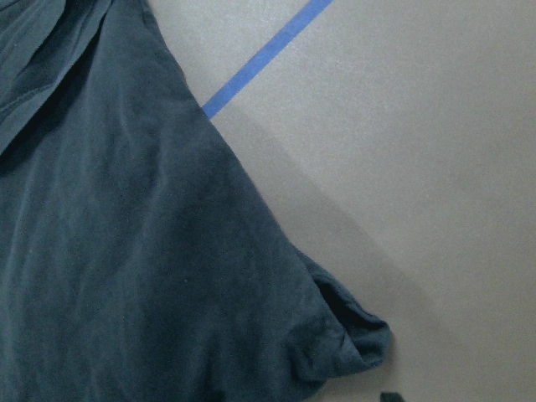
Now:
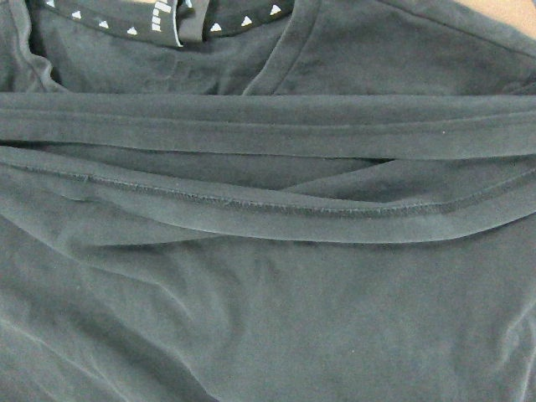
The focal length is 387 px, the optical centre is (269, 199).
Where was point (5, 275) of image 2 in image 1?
out of view
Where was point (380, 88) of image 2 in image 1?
out of view
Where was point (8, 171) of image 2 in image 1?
out of view
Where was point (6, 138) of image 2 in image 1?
out of view
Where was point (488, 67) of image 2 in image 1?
out of view
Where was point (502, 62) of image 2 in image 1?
out of view
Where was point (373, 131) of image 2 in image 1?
out of view
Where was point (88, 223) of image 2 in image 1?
out of view
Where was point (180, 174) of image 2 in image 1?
out of view
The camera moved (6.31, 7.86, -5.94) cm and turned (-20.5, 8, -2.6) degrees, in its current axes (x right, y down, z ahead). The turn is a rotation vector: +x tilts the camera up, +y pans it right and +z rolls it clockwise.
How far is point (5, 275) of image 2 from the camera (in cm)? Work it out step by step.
In image 1: out of view, so can't triangulate
Estimated depth: about 28.1 cm
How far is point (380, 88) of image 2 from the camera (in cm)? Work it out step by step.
In image 1: out of view, so can't triangulate
Estimated depth: about 23.8 cm
